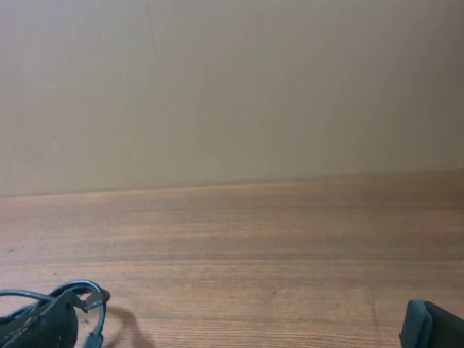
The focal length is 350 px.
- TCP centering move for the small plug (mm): left: 147; down: 198
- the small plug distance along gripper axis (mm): 167
